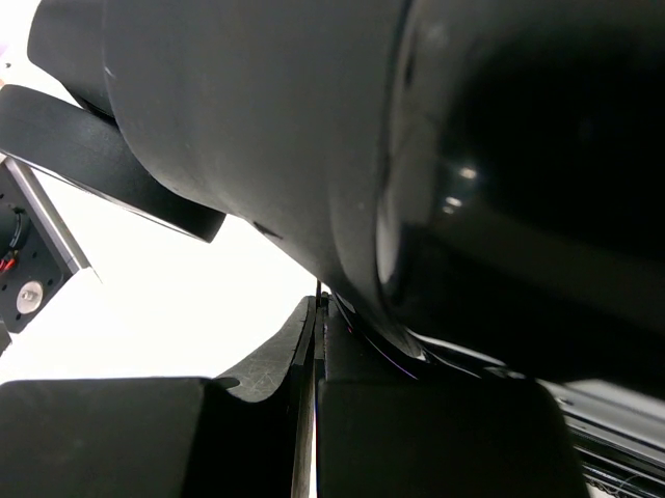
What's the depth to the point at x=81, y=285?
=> 0.328m
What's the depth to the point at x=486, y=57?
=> 0.044m
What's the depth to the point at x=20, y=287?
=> 0.338m
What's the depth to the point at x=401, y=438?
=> 0.030m
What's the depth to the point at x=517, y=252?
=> 0.054m
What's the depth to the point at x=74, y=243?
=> 0.343m
